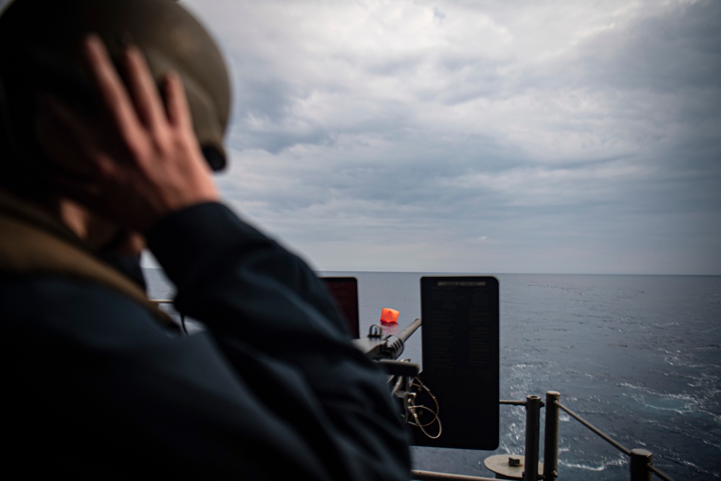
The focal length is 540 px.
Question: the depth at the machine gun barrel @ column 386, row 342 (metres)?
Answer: 2.703

